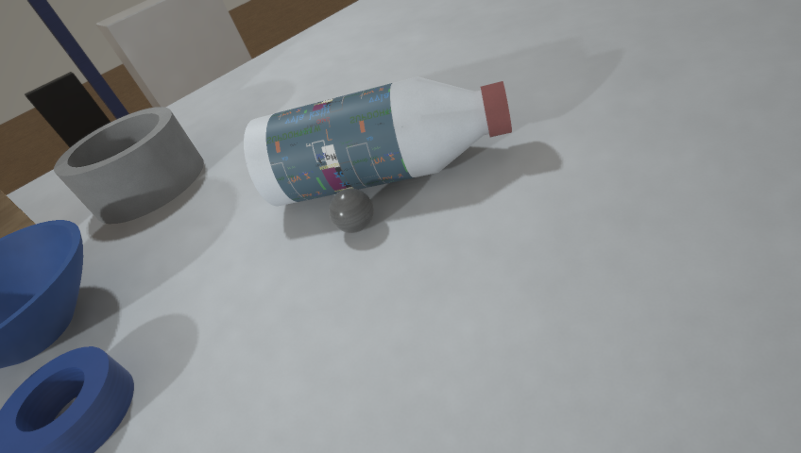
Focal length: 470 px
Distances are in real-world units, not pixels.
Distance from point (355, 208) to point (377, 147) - 37 millimetres
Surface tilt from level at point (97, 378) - 0°
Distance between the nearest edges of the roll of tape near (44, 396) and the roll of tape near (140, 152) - 150 millimetres
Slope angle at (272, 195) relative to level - 73°
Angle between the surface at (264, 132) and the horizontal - 23°
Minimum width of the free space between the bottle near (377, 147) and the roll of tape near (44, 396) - 117 millimetres
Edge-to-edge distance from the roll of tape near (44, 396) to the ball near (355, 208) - 128 millimetres
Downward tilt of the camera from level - 39°
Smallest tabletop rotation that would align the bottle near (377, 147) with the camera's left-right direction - 3°
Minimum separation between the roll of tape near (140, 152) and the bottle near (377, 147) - 101 millimetres
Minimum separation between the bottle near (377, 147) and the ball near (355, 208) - 8 millimetres
